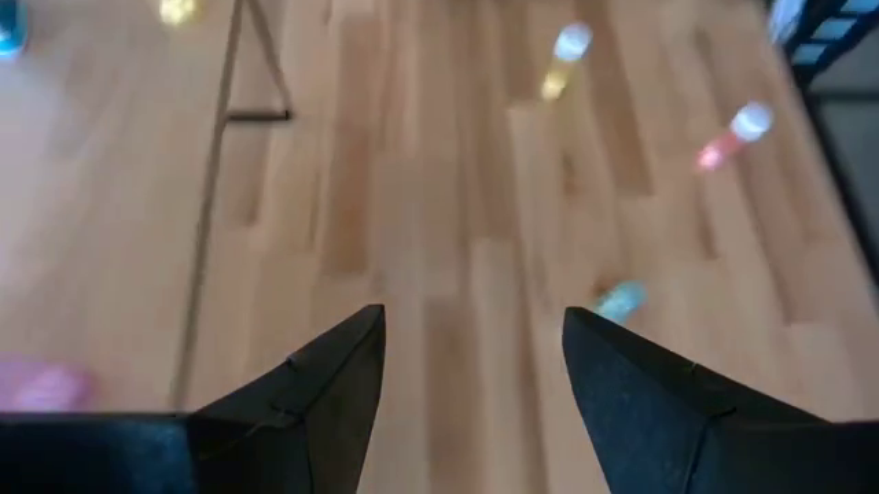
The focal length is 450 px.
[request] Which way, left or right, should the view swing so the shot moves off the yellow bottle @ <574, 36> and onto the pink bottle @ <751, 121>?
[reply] right
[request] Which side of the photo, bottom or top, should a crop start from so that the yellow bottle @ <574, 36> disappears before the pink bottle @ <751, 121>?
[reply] top
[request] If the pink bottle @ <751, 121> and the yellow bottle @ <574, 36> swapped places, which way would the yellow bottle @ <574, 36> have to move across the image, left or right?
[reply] right
